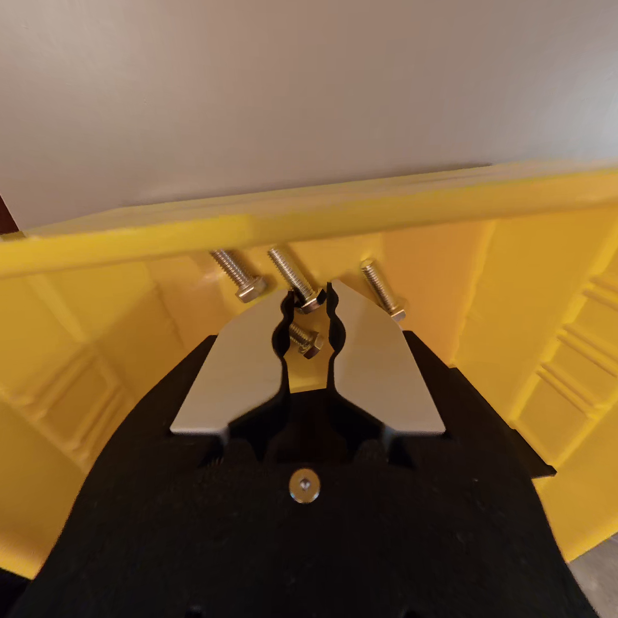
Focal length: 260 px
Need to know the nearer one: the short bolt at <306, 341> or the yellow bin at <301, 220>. The yellow bin.
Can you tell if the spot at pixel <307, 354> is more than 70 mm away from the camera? Yep.
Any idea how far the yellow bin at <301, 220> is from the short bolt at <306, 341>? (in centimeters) 11.2 cm.
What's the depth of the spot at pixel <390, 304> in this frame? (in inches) 5.7 in.
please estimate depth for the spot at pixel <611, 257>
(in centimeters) 9.4 cm.
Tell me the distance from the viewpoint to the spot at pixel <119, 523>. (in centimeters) 4.7 cm.
